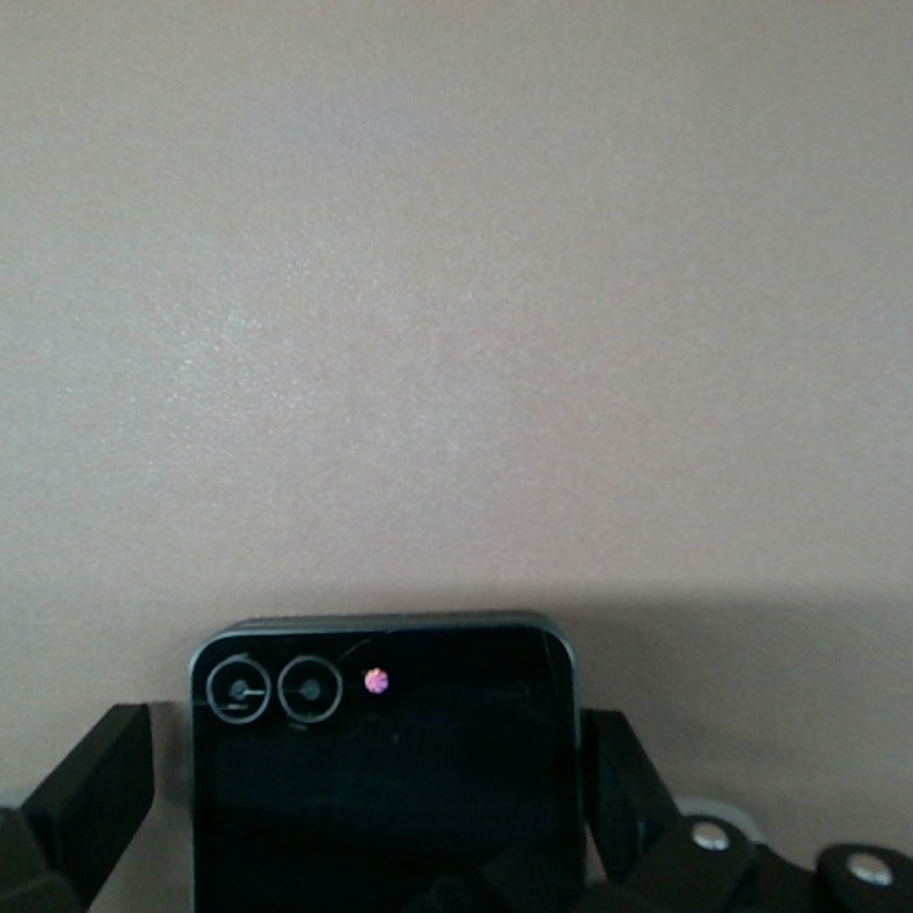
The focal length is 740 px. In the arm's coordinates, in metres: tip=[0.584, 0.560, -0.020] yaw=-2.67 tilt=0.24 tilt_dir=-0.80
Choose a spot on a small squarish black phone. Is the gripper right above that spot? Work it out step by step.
Small squarish black phone: pixel (385, 763)
Where the gripper would land: (374, 727)
Gap right in the picture ≈ 0.006 m
Gap up in the picture ≈ 0.000 m
Picture right, in the arm's axes = (cos(yaw), sin(yaw)) = (cos(-2.67), sin(-2.67)) = (-0.891, -0.454)
Picture up, in the arm's axes = (-sin(yaw), cos(yaw)) = (0.454, -0.891)
Move = gap right × picture right + gap up × picture up = 0.006 × (-0.891, -0.454) + 0.000 × (0.454, -0.891) = (-0.005, -0.003) m
Goal = tip + move = (0.584, 0.560) + (-0.005, -0.003) = (0.579, 0.557) m
Distance to move = √((-0.005)² + (-0.003)²) = 0.006 m
Lined up (within 0.02 m)? 0.006 < 0.02, so yes
